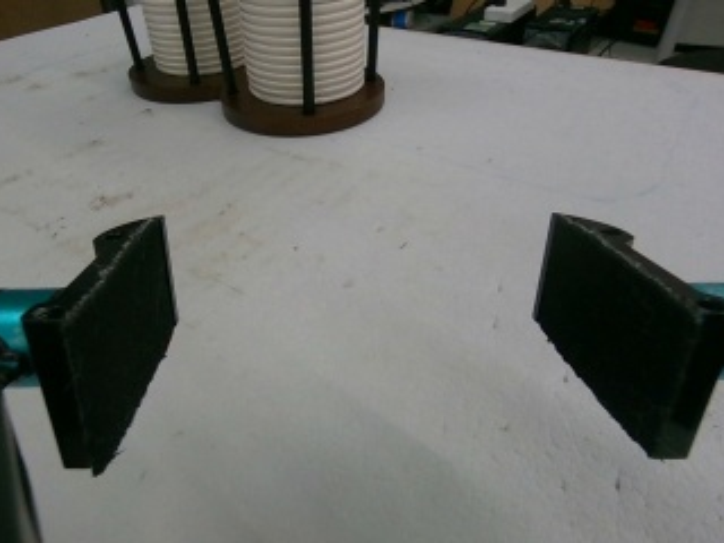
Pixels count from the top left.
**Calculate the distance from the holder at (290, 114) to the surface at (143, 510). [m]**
approximately 0.224 m

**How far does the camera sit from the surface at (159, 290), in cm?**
approximately 10.1 cm

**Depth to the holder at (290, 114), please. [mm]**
approximately 284 mm

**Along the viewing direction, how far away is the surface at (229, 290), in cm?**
approximately 18.6 cm

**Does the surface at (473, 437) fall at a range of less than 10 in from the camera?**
yes

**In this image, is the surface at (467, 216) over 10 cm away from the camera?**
yes

